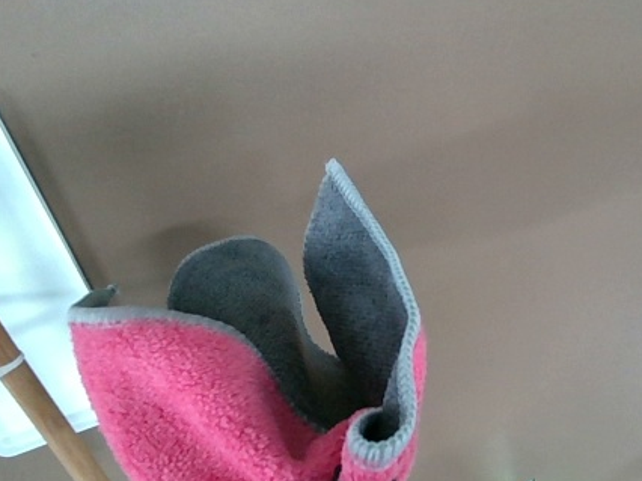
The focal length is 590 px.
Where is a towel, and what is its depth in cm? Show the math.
Location: (231, 418)
Endpoints: (119, 464), (415, 301)
Size in pixels = √((415 - 119)² + (464 - 301)²) = 338 px
Actual size ≈ 10.6 cm
Depth = focal length · actual size / size in pixels = 590 · 10.6 / 338 = 18.5 cm
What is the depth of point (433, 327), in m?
0.52
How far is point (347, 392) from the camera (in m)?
0.23
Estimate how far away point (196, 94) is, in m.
0.36
